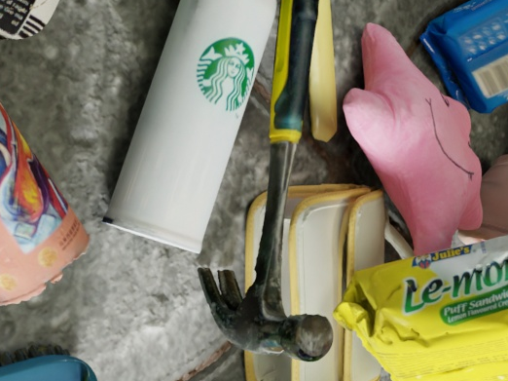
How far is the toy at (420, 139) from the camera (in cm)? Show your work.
Edges: (364, 26), (473, 231)
Real size: about 18.5 cm
Size in the image = sqrt((473 - 364)^2 + (231 - 26)^2) = 232 px
Focal length: about 890 px
Distance from the camera = focal length * real size / size in the image = 890 * 18.5 / 232 = 71.0 cm
